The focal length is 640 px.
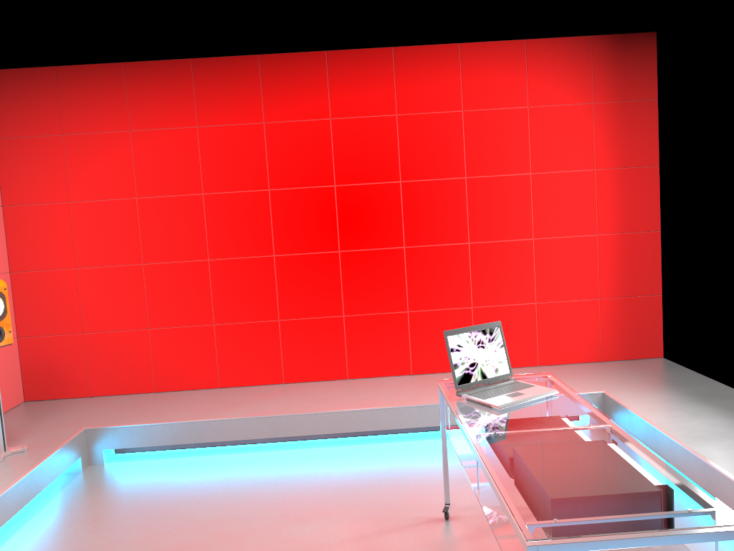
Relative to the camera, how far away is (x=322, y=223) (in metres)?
4.84

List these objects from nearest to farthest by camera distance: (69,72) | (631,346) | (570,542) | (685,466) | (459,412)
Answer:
1. (570,542)
2. (459,412)
3. (685,466)
4. (69,72)
5. (631,346)

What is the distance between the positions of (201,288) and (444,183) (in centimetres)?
202

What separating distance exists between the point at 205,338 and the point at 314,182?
4.80ft

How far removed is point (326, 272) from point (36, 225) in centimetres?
221

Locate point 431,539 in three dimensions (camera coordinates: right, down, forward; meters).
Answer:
(0.30, 1.22, 2.93)

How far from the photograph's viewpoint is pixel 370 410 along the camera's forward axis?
4166mm

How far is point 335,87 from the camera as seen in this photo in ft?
15.6

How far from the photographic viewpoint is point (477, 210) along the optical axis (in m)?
4.87

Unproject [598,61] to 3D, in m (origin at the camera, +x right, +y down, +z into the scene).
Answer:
(1.75, -1.61, 4.80)

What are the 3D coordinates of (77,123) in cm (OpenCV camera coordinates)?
(-216, -113, 473)

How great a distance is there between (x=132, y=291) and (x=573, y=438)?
3680 millimetres

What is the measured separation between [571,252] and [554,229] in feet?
0.72

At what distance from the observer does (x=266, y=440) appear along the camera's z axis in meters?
4.37

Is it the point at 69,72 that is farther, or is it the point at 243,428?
the point at 69,72

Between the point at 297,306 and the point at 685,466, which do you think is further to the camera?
the point at 297,306

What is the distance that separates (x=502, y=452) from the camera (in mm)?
2107

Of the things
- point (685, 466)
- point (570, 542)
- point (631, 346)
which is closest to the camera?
point (570, 542)

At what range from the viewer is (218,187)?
4800 mm

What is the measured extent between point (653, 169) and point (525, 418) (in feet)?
10.6

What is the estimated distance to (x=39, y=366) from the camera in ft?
16.0

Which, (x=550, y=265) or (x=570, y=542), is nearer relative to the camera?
(x=570, y=542)

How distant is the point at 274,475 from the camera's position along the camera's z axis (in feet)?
12.5
